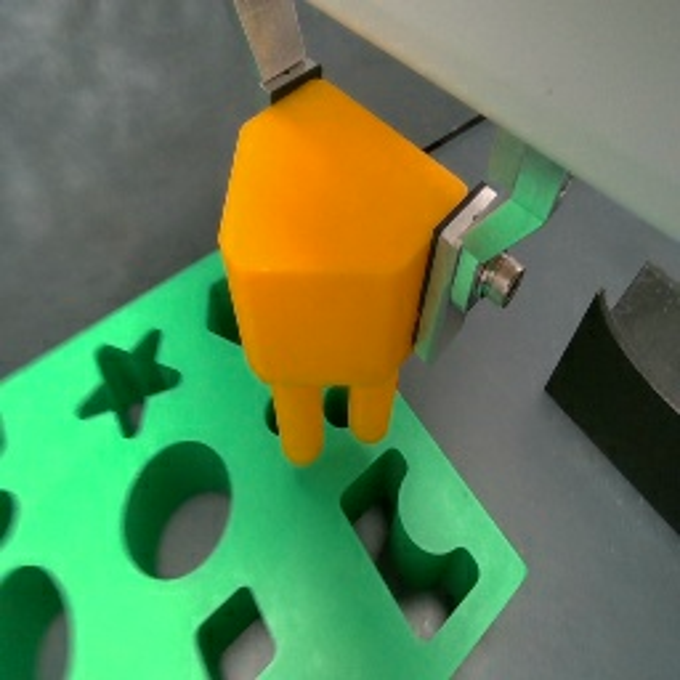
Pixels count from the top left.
closer one (pixel (264, 583), pixel (633, 519)): Pixel (264, 583).
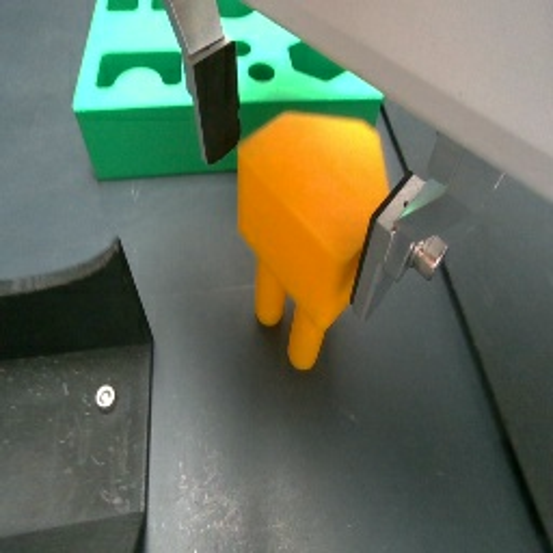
closer one (pixel (370, 27), pixel (428, 450)): Pixel (370, 27).
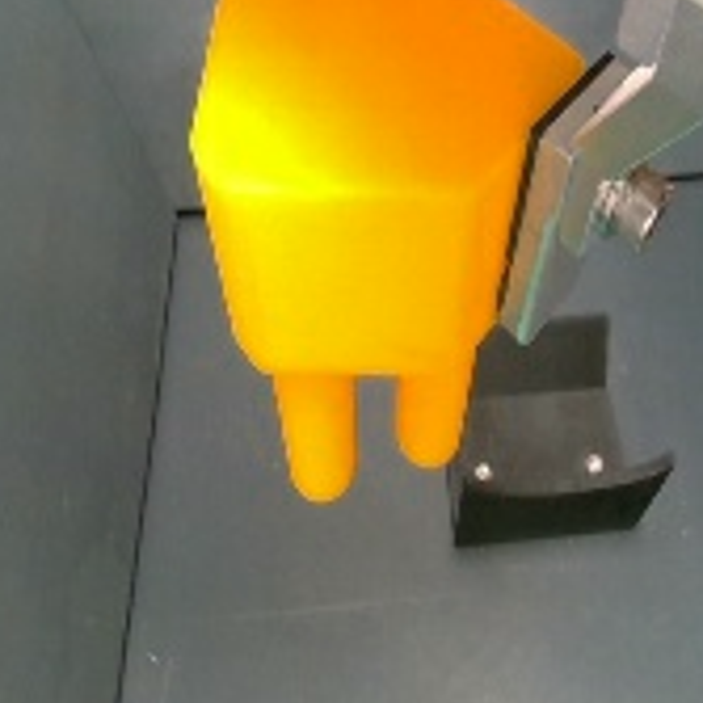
closer one (pixel (637, 347), pixel (258, 208)): Pixel (258, 208).
